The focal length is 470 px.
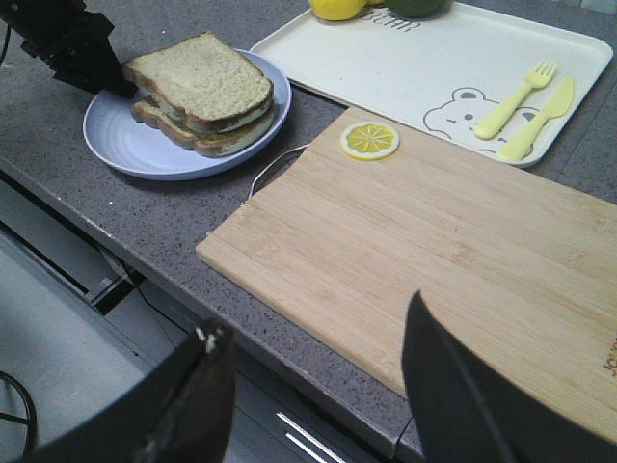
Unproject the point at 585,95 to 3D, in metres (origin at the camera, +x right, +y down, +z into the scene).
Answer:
(0.305, -0.135, 0.521)

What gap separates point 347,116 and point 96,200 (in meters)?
0.270

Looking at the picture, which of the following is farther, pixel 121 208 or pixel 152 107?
pixel 152 107

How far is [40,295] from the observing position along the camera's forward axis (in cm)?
140.3

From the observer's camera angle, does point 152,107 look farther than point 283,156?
Yes

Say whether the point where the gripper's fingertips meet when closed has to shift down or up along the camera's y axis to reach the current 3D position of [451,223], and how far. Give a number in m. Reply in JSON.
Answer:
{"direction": "up", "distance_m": 0.029}

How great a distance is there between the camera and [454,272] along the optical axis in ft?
1.205

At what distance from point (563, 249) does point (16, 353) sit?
4.519 ft

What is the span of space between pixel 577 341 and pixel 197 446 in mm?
314

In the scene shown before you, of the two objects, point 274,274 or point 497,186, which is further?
point 497,186

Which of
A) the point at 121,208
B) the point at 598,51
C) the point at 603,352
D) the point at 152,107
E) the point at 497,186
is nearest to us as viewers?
the point at 603,352

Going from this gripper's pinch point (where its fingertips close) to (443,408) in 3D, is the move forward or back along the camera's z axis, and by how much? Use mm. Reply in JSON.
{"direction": "back", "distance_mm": 30}

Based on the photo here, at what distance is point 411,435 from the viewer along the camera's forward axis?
1.011ft

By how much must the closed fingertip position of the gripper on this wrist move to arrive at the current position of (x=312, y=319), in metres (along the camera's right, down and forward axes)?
(0.002, 0.042, 0.236)

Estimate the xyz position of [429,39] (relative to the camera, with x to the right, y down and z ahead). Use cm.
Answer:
(16.0, -23.4, 61.8)

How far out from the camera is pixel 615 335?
32.4cm

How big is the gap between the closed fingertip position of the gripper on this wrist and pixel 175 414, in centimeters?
4.6

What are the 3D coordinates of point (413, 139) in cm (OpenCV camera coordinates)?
(10.7, -8.0, 47.2)

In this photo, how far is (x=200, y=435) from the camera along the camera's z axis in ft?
0.294

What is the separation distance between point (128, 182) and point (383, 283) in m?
0.283

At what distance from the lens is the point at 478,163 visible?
443 millimetres

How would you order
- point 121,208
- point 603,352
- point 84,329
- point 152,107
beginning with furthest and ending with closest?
point 84,329 → point 152,107 → point 121,208 → point 603,352

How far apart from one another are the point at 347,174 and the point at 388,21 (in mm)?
318

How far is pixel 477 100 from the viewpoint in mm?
526

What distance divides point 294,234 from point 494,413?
336 millimetres

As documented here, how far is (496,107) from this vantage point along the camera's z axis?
0.516 meters

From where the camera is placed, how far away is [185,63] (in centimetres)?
51.3
